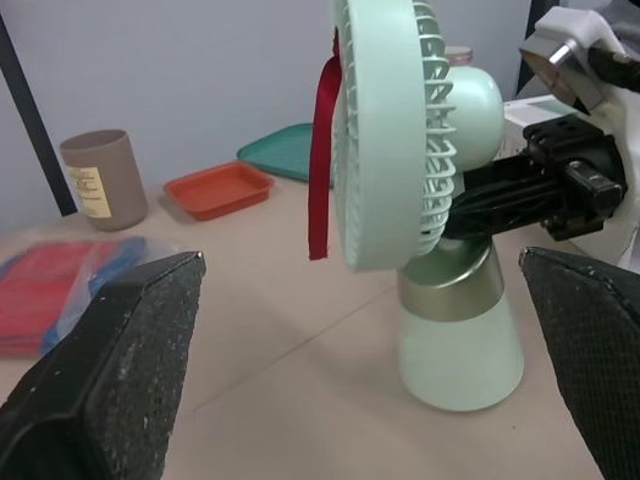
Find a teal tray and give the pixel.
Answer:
(285, 149)

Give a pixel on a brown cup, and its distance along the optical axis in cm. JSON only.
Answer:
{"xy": [92, 181], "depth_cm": 50.4}

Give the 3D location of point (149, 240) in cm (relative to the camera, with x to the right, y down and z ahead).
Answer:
(-17.6, 0.0, 50.5)

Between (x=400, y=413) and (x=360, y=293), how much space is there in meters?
0.125

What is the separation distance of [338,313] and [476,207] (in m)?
0.175

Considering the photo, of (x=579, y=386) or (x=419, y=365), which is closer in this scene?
(x=579, y=386)

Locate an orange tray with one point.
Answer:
[218, 189]

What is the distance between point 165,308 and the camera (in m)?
0.079

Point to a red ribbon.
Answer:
(323,152)

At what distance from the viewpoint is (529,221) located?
0.239 metres

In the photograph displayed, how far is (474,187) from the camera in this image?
24.6 cm

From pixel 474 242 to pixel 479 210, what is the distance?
0.081 ft

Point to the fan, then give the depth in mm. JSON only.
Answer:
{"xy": [389, 126], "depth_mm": 165}

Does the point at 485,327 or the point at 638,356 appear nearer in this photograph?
the point at 638,356

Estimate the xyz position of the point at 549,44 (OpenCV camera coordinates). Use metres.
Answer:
(0.107, -0.092, 0.219)

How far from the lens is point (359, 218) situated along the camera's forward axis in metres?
0.182

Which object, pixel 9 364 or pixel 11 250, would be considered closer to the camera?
pixel 9 364

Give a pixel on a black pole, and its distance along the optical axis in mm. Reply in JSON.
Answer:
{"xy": [17, 76], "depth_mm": 621}

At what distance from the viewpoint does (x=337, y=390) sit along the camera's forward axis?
313 millimetres

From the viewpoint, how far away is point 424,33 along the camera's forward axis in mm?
174

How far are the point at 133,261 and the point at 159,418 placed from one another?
1.296 feet

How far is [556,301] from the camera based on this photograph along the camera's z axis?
87 mm

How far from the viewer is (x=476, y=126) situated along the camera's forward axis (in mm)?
211
